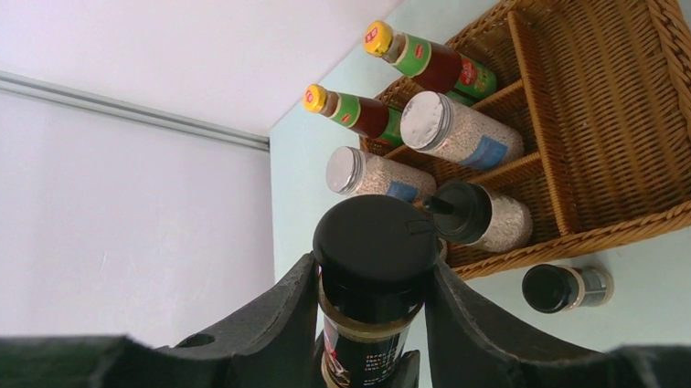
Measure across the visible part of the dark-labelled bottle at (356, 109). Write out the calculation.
True size ≈ 4.2 cm
Endpoints: (350, 129), (360, 97)
Size in the image = √((360 − 350)² + (129 − 97)²) = 34 px
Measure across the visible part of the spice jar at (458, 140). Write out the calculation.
True size ≈ 5.5 cm
Endpoints: (450, 160), (474, 109)
Size in the image = √((474 − 450)² + (160 − 109)²) = 56 px
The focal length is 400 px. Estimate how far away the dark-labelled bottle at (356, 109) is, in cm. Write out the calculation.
Distance = focal length × true size ÷ size in the image = 400 × 4.2 ÷ 34 = 49.4 cm
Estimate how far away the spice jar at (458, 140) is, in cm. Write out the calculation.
Distance = focal length × true size ÷ size in the image = 400 × 5.5 ÷ 56 = 39.3 cm
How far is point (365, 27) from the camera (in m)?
0.725
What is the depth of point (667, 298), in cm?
34.6
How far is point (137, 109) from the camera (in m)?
0.862
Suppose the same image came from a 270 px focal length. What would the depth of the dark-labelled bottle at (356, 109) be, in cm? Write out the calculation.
Distance = focal length × true size ÷ size in the image = 270 × 4.2 ÷ 34 = 33.4 cm
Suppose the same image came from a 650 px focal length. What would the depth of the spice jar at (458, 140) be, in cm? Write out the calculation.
Distance = focal length × true size ÷ size in the image = 650 × 5.5 ÷ 56 = 63.8 cm
